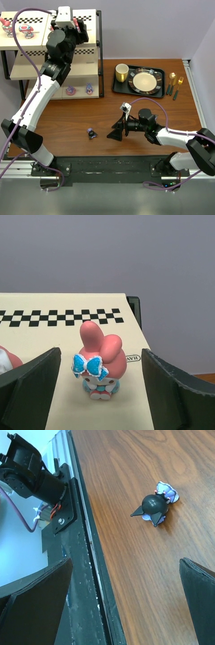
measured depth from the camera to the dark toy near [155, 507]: 239 mm
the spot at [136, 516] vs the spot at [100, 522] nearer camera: the spot at [136, 516]
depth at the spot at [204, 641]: 96 mm
